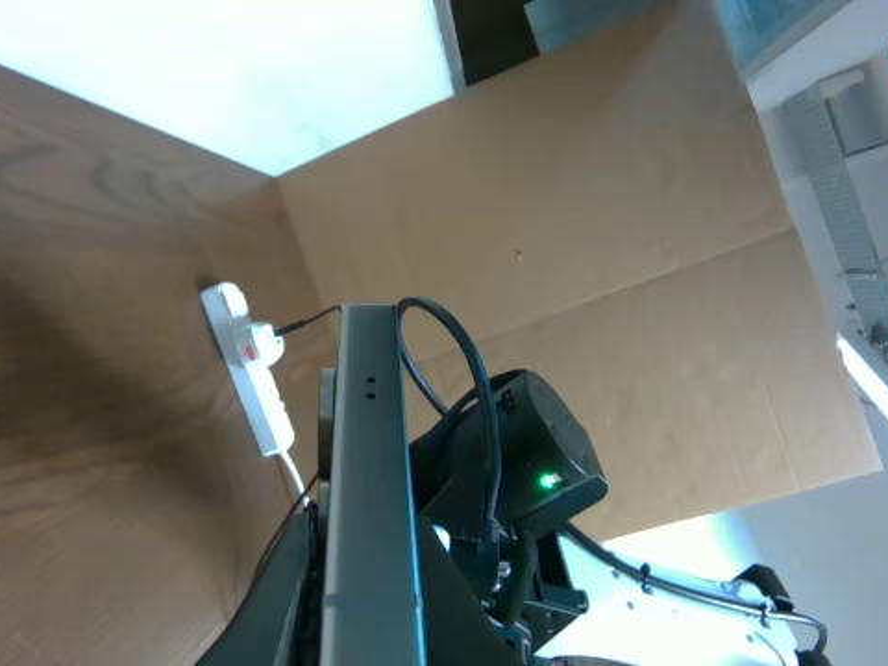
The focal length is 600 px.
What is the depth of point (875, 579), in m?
3.109
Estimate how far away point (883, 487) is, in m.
3.076
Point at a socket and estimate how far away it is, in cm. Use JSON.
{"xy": [245, 361], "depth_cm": 68.4}
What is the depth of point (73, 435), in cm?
43.3
